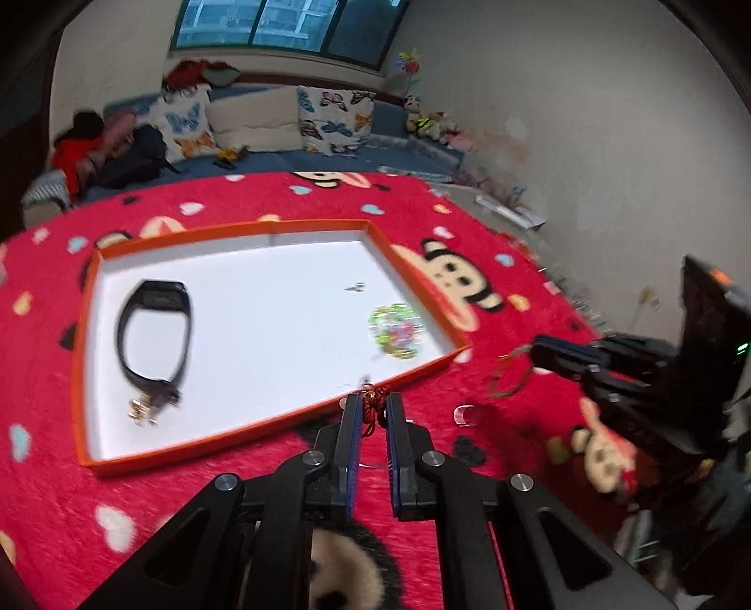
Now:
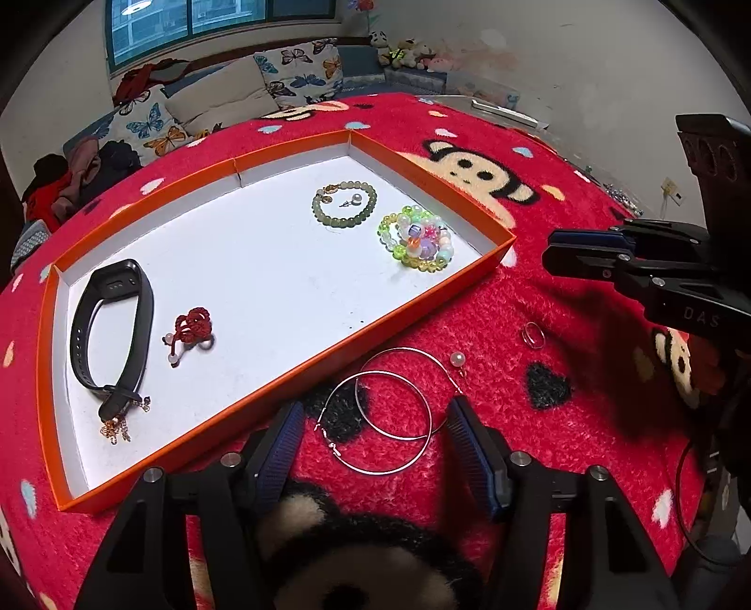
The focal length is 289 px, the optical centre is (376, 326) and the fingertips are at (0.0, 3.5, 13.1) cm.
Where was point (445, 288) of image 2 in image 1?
[409, 375]
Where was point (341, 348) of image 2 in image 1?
[335, 402]
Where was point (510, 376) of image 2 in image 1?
[442, 441]
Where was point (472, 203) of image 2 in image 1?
[444, 312]
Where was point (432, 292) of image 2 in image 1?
[400, 377]
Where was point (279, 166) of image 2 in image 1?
[305, 237]
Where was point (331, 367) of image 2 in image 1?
[323, 412]
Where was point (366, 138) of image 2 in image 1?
[378, 232]
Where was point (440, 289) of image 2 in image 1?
[406, 375]
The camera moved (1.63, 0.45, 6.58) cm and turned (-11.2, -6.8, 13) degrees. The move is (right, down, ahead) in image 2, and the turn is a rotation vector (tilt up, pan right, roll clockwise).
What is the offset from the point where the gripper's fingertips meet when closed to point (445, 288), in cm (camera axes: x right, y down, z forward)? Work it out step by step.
Match in image 1: (409, 375)
Lens distortion: too large to triangulate
Depth by eye ≈ 13.7 cm
Right of the camera = (x − centre x) × depth / focal length = (445 − 376) × 13.7 / 289 = 3.3 cm
Down from the camera = (y − centre y) × depth / focal length = (288 − 326) × 13.7 / 289 = -1.8 cm
From the fingertips = (right, down, depth) − fingertips = (3.3, -1.8, 13.7) − (0.0, 3.5, 13.1) = (3.3, -5.3, 0.6) cm
Would closing now pinch that exact spot? no
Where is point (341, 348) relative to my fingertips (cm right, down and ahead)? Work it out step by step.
Match in image 1: (335, 402)
Lens distortion: small
Corrected for the turn = (335, 402) rotated by (11.2, 6.8, -13) degrees = (381, 347)
Parallax in x = 381 − 341 = 40 px
Pixels from centre = 381 − 376 = 5 px
Depth = (focal length × move right − pixels from centre × move ahead) / parallax = (289 × 1.63 − 5 × 6.58) / 40 = (471.07 − 32.9) / 40 = 438.17 / 40 = 11.0 cm
Right of the camera = (x − centre x) × depth / focal length = (341 − 376) × 11.0 / 289 = -1.3 cm
Down from the camera = (y − centre y) × depth / focal length = (348 − 326) × 11.0 / 289 = 0.8 cm
From the fingertips = (right, down, depth) − fingertips = (-1.3, 0.8, 11.0) − (0.0, 3.5, 13.1) = (-1.3, -2.7, -2.1) cm
Would closing now pinch that exact spot? no
